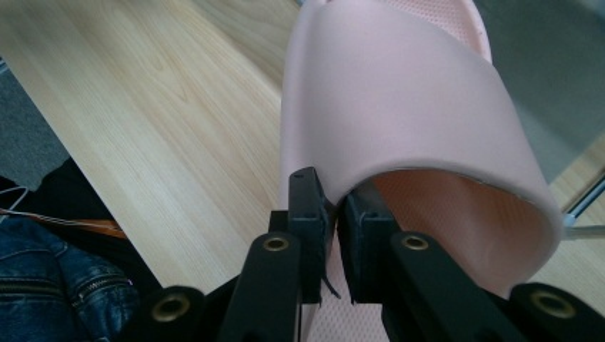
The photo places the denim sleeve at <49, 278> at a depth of 30.7 centimeters.
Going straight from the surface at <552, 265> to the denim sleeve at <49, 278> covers 47.3 centimeters.
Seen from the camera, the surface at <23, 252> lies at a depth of 31.1 centimeters.
